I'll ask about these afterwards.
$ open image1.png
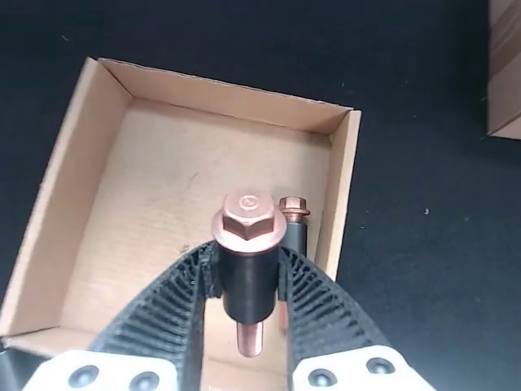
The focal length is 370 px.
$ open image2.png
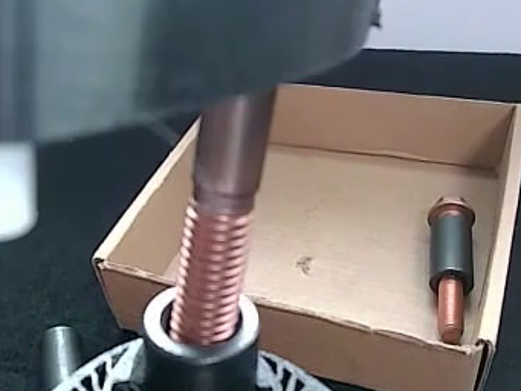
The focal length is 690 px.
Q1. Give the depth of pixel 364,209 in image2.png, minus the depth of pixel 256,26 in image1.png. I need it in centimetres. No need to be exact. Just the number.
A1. 8

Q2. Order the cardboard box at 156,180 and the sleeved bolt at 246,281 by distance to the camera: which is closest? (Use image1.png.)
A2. sleeved bolt

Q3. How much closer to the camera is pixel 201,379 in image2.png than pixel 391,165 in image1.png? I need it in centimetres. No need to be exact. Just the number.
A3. 14

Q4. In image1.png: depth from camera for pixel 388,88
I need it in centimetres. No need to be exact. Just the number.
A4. 26

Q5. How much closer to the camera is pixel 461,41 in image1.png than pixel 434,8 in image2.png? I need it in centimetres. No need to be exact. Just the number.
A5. 19

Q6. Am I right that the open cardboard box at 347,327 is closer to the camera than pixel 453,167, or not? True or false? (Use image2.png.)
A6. true

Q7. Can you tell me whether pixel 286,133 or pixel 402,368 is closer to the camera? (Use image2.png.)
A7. pixel 402,368

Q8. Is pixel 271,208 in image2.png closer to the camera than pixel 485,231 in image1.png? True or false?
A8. false

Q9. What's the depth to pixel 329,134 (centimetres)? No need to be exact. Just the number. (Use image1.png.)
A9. 25

